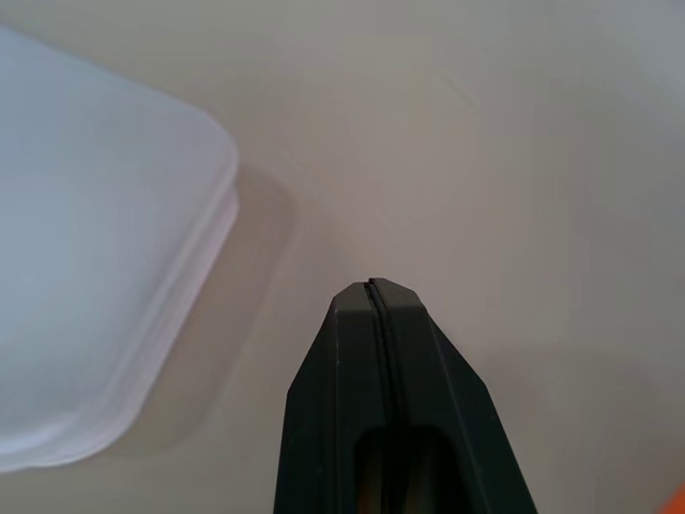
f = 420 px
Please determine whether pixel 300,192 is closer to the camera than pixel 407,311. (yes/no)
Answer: no
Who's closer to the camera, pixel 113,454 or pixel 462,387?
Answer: pixel 462,387
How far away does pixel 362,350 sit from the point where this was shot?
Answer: about 0.066 meters
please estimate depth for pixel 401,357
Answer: about 0.063 meters
